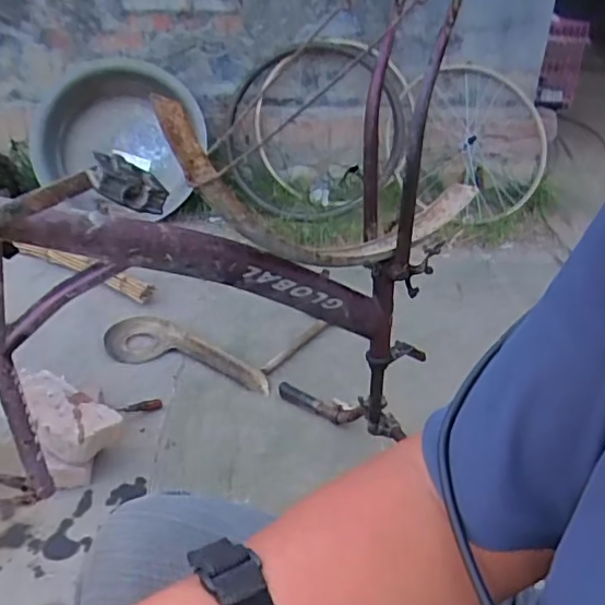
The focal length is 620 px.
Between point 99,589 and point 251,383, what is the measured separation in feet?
3.179

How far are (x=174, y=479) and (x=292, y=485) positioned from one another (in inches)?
8.66

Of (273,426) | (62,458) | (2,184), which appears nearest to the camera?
(2,184)

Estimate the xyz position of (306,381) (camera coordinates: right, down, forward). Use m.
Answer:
(0.008, 0.174, 1.365)

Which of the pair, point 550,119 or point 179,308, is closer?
point 179,308

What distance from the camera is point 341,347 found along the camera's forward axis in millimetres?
1408

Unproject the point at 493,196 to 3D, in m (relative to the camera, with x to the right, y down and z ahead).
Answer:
(0.588, -0.328, 1.920)

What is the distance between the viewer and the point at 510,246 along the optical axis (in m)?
1.811

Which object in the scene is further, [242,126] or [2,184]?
[242,126]

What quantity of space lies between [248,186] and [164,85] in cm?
39.4

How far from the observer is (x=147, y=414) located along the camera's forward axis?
4.113 feet

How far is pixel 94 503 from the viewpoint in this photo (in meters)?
1.102

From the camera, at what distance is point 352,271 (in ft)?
2.918

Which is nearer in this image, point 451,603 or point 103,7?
point 451,603

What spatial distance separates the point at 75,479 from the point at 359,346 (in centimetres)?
64.4

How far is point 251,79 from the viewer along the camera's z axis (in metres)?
1.737

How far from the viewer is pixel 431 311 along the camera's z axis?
5.003 ft

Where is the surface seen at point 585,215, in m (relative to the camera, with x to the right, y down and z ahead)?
(0.897, -0.275, 1.969)

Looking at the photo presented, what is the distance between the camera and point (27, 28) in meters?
2.017

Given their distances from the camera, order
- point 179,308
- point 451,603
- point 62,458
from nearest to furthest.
point 451,603 → point 62,458 → point 179,308

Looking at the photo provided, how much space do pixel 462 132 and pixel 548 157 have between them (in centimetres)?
34.9

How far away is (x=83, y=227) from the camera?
2.289 feet

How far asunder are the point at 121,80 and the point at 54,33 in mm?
390
